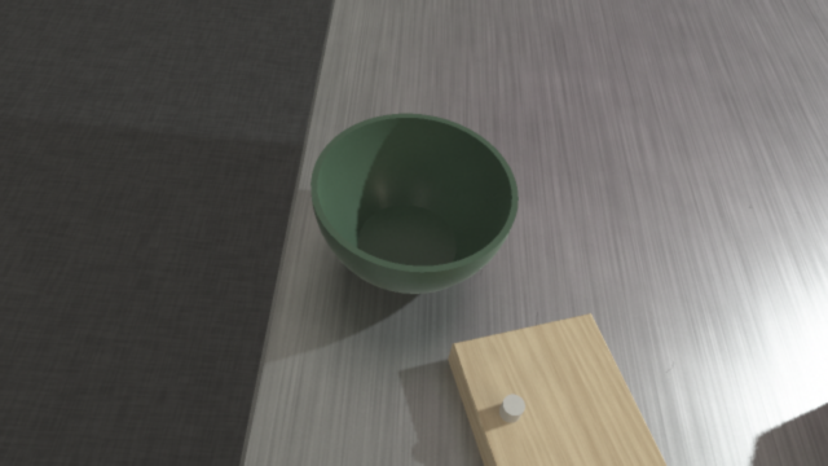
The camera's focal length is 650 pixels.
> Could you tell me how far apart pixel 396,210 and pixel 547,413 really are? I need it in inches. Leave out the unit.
4.5
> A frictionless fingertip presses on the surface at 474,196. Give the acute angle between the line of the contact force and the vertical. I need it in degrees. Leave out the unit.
62
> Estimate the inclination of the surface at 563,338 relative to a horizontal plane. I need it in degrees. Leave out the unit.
0
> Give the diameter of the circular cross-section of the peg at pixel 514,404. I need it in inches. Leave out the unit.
0.3
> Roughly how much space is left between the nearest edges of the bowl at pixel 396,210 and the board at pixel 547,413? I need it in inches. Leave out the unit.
0.8
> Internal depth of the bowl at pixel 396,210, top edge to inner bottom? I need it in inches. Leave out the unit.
1.5
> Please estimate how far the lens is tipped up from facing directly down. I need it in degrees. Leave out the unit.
37
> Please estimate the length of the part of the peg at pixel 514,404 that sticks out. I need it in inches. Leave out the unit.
0.3
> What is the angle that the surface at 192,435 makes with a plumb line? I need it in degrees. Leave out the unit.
90
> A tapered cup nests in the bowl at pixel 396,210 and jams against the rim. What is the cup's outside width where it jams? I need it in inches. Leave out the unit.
3.0
